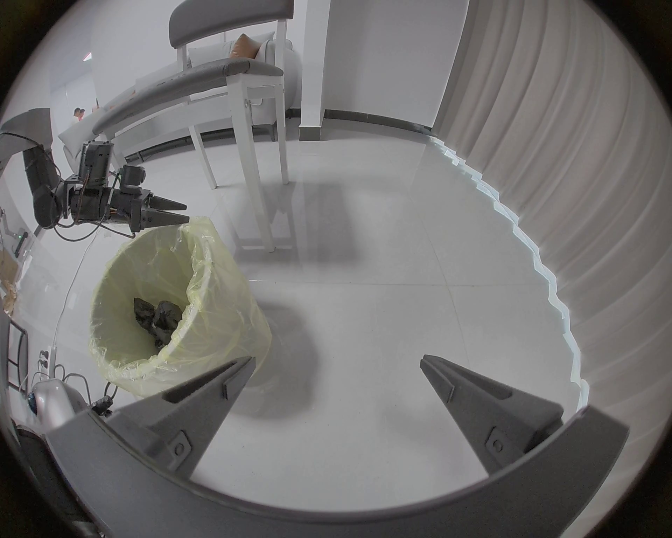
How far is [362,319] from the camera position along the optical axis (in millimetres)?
417

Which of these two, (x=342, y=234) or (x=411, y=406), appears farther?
(x=342, y=234)

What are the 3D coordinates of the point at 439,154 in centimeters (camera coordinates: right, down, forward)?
(83.6, -92.6, 119.0)

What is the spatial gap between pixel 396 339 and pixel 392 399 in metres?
0.14

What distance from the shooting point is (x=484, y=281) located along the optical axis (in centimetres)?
51.2

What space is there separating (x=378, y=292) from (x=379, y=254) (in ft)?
0.42

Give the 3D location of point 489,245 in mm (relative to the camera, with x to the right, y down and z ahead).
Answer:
(650, -105, 624)

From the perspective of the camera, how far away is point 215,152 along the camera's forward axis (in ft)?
2.97

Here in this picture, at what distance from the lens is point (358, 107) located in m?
1.34

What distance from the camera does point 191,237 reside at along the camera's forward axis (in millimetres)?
215

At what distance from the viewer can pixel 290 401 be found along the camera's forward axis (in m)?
0.31

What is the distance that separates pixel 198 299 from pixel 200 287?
1.5 centimetres

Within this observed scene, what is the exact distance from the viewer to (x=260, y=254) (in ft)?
1.63

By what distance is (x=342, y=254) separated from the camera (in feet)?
1.70

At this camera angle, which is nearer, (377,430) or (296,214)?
(377,430)

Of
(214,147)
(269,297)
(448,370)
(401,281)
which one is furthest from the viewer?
(214,147)

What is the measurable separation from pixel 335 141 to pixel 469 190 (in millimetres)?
906

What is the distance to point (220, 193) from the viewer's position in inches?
25.84

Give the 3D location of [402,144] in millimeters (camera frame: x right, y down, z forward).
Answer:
(512, -972, 1185)

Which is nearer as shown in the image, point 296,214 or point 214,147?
point 296,214

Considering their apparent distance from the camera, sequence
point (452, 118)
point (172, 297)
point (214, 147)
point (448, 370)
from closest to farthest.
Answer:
point (448, 370) < point (172, 297) < point (214, 147) < point (452, 118)

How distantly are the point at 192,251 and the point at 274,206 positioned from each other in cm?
44.4

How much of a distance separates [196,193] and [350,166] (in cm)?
74.1
